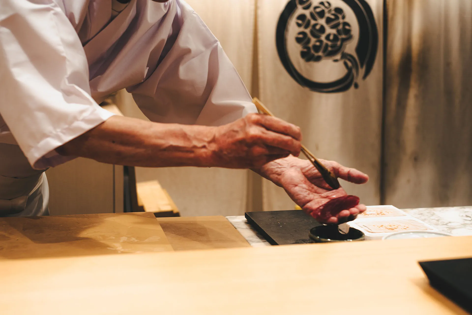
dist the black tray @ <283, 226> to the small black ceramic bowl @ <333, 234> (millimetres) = 112
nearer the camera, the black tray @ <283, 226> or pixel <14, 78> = pixel <14, 78>
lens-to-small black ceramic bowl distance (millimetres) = 744
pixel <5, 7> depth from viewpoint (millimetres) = 663
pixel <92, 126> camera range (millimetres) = 659
